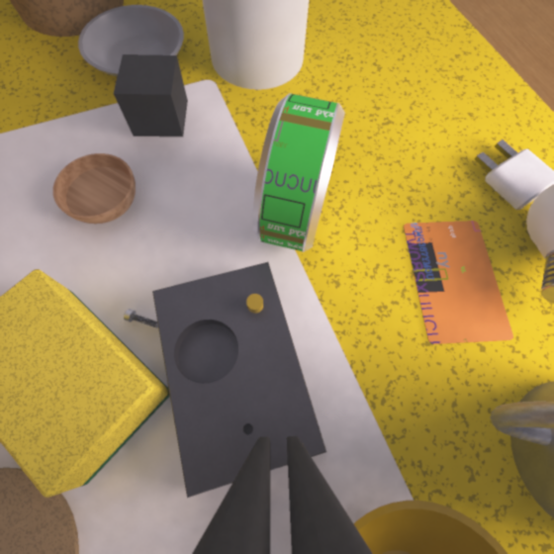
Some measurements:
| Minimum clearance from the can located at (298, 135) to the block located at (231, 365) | 1.1 cm |
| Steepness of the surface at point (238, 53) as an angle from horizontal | 90 degrees |
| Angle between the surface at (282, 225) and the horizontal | 75 degrees |
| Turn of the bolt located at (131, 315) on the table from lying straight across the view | 19 degrees |
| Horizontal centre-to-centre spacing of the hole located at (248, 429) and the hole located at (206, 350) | 4.5 cm |
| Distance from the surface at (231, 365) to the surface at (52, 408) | 8.6 cm |
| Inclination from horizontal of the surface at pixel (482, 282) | 0 degrees |
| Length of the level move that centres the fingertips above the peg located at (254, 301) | 6.9 cm |
